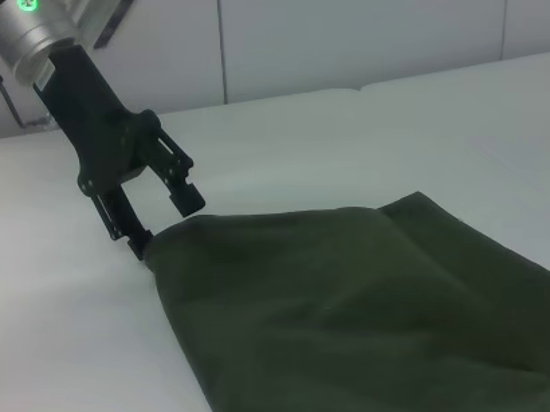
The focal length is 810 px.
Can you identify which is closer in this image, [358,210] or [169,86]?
[358,210]

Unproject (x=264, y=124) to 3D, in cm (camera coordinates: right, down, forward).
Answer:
(-1.1, -9.2, 90.7)

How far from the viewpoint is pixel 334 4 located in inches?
39.24

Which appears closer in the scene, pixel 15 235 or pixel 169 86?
pixel 15 235

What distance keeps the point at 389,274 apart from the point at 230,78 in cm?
48.8

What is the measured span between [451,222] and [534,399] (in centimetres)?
22.8

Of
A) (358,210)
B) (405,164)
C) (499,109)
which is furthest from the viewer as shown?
(499,109)

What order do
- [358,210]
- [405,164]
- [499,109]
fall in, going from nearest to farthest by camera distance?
[358,210] < [405,164] < [499,109]

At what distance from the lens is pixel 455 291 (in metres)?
0.544

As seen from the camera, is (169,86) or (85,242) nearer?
(85,242)

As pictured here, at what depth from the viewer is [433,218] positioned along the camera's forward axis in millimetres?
654

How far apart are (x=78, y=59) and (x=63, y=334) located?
7.60 inches

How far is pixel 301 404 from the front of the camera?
0.445 metres

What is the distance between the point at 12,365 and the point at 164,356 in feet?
0.301

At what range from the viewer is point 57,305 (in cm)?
56.5

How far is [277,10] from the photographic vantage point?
3.200ft

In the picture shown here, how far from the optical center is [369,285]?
55.7 centimetres

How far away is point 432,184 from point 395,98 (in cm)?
26.8

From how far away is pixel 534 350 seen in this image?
0.478m

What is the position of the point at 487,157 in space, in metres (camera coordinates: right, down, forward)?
(0.204, -0.046, 0.776)

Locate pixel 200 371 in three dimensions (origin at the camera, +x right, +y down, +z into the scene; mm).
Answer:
(-43, 97, 478)

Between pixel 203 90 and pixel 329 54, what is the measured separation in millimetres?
168

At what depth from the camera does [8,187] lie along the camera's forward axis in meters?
0.769
